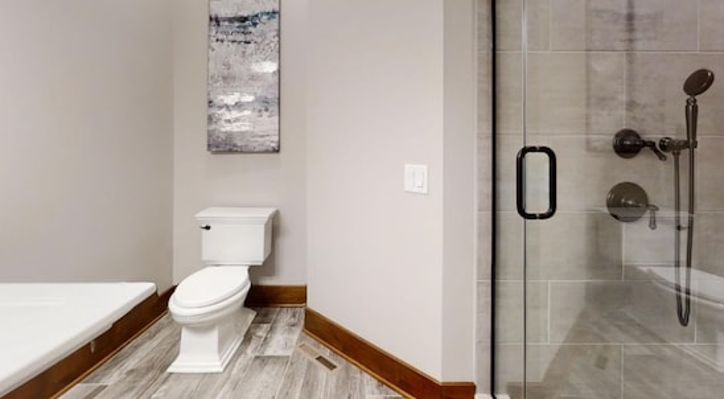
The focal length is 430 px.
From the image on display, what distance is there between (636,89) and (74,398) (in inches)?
103

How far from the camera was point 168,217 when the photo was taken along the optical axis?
3.15 m

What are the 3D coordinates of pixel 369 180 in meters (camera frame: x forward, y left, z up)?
(2.23, -0.04, 0.10)

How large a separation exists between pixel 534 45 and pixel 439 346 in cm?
128

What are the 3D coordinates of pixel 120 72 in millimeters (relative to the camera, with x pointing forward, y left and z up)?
(2148, 1202, 635)

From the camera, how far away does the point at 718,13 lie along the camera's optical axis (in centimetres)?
130

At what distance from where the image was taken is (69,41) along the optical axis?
1622 mm

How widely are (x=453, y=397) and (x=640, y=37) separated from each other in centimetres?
152

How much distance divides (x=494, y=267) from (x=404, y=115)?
785 millimetres

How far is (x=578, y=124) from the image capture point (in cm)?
163

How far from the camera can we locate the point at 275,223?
3247 mm

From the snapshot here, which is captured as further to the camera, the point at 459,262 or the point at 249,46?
the point at 249,46

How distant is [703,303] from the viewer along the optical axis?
1.42 meters

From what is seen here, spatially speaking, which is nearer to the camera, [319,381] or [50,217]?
[50,217]

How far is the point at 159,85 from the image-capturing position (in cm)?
288

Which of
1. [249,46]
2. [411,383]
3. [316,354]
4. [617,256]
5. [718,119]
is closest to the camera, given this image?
[718,119]

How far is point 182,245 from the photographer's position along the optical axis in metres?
3.26

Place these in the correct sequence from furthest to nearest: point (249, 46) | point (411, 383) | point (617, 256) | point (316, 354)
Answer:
point (249, 46), point (316, 354), point (411, 383), point (617, 256)

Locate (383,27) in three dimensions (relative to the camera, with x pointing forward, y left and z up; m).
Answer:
(2.12, -0.11, 0.85)

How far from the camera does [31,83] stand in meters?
1.42

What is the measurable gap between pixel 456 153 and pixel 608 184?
0.57 meters

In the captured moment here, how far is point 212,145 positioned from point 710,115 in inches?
113

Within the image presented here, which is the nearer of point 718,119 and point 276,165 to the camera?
point 718,119
